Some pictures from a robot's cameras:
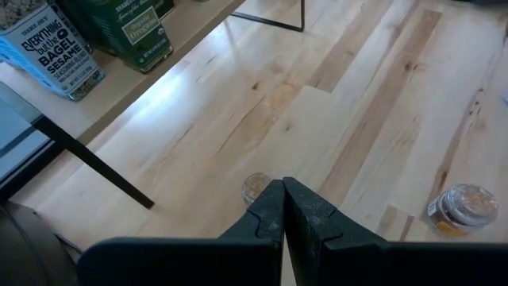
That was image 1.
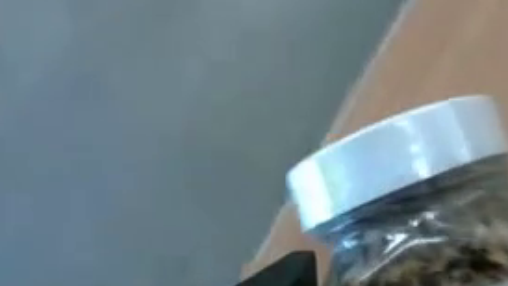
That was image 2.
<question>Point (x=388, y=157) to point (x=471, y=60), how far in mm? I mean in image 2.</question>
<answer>64 mm</answer>
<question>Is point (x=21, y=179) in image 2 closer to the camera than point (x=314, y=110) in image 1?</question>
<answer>No</answer>
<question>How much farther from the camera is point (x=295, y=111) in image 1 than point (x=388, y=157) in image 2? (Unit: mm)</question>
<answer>305 mm</answer>
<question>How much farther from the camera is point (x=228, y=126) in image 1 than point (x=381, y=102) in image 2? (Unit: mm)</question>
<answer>248 mm</answer>
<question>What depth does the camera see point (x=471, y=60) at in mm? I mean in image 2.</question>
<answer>134 mm</answer>
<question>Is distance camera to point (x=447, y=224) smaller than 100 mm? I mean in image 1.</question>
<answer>No</answer>
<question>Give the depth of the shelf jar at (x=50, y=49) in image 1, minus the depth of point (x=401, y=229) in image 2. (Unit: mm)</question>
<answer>126 mm</answer>
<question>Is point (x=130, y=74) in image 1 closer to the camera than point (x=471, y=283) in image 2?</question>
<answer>No</answer>
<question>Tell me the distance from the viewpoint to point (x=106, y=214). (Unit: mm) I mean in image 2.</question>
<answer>856 mm</answer>
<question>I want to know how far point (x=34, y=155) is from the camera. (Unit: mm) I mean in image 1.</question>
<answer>399 mm</answer>
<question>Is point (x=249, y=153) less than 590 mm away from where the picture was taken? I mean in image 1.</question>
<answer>Yes</answer>
